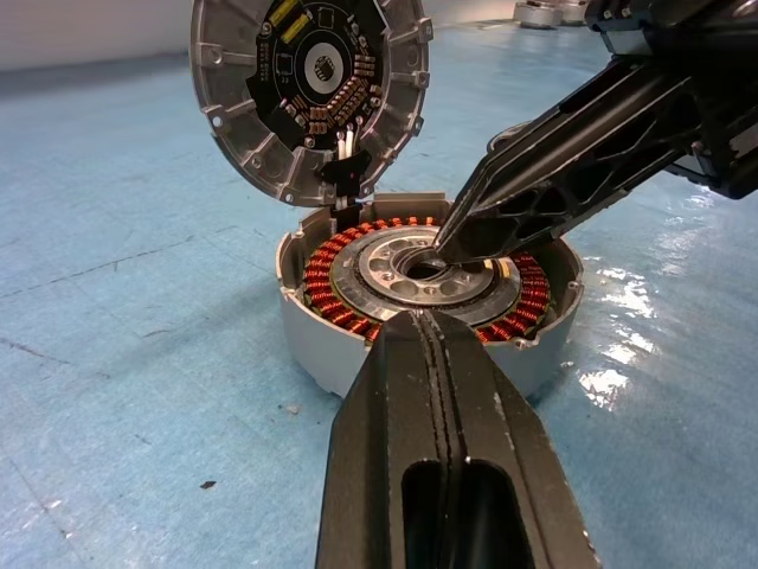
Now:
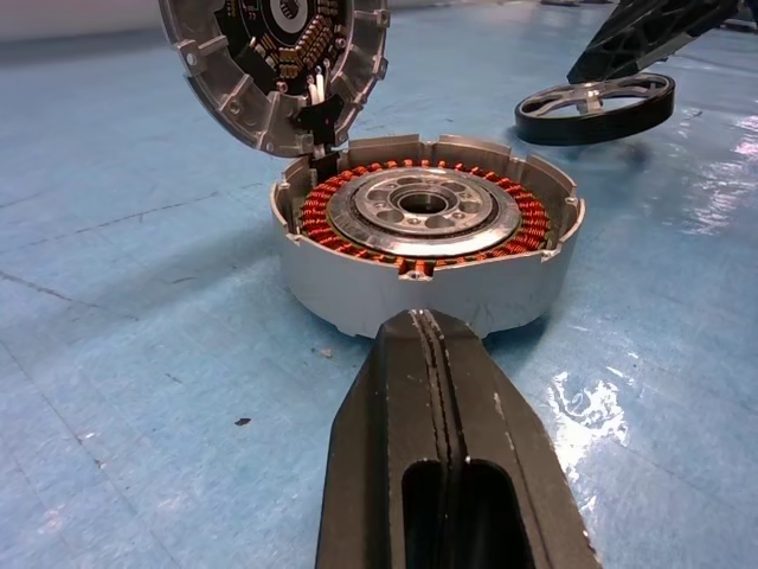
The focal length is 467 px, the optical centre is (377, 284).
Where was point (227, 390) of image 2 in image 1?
[195, 451]
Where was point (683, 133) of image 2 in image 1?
hidden
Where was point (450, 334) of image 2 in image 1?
on the gripper
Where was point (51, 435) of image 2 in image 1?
[17, 504]
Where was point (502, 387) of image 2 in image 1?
on the gripper
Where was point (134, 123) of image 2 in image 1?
[113, 162]
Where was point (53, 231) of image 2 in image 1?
[28, 282]
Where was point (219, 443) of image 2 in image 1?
[184, 508]
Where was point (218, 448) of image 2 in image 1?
[183, 513]
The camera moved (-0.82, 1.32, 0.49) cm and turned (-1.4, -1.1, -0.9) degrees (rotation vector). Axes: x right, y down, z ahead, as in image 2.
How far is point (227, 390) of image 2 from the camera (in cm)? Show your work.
Same point in image 1: (195, 451)
Lens distortion: small
Without the rotation = (195, 451) rotated by (1.4, 1.1, 0.9) degrees = (204, 434)
Parallax in y = 434 - 390 = 44 px
Pixels from centre = 434 - 284 = 150 px
Depth = (focal length * move down - pixels from centre * move ahead) / parallax = (467 * 1.32 - 150 * 0.49) / 44 = (616.44 - 73.5) / 44 = 542.94 / 44 = 12.3 cm
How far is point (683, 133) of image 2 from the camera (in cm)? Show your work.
Same point in image 1: hidden, so can't triangulate
Depth by eye: about 29.0 cm
